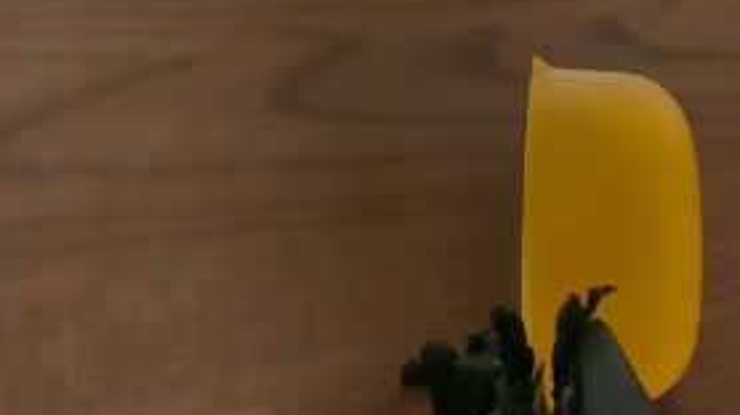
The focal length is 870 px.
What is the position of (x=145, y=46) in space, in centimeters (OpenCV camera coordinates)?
(-10.5, -7.8, 43.0)

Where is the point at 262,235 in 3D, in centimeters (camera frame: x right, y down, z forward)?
(-4.4, 1.1, 39.3)

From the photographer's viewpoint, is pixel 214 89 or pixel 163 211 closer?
pixel 163 211

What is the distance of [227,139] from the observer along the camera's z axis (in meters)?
0.411

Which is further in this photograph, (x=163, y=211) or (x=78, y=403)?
(x=163, y=211)

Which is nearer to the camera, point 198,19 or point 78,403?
point 78,403

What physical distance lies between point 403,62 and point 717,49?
0.566 feet

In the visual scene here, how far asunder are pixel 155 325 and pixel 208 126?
0.093 m

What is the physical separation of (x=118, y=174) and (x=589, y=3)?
251 millimetres

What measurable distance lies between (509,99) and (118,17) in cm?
19.4

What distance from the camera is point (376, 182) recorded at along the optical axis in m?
0.404

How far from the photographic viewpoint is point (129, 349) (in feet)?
1.220

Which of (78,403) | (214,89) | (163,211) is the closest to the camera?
(78,403)

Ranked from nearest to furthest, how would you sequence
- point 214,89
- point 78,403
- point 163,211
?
point 78,403, point 163,211, point 214,89

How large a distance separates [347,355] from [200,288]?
0.220 ft

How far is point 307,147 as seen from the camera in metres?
0.410

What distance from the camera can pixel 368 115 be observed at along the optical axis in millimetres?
418

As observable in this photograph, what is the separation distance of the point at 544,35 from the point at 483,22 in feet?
0.109

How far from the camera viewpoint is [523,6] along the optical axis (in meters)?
0.449

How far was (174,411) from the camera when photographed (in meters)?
0.363

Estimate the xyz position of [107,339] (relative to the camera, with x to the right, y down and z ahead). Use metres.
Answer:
(-0.100, 0.050, 0.374)

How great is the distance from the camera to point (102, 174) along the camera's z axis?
0.402 metres

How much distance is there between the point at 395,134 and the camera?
0.414 m
